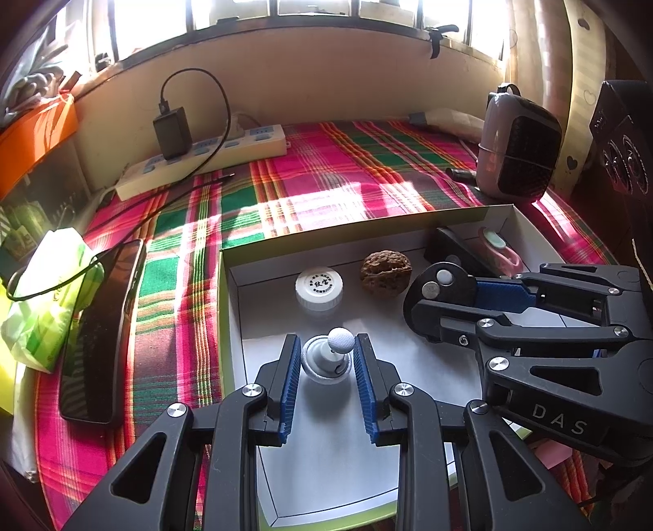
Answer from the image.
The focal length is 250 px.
Is the white power strip farther from or closer to the camera than the white knob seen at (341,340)? State which.
1: closer 2: farther
2
Taking the white power strip as the starting point, is the white knob up or down in the frame?
1: down 2: up
1
Is the width of the white knob under 1 inch?
1: No 2: Yes
2
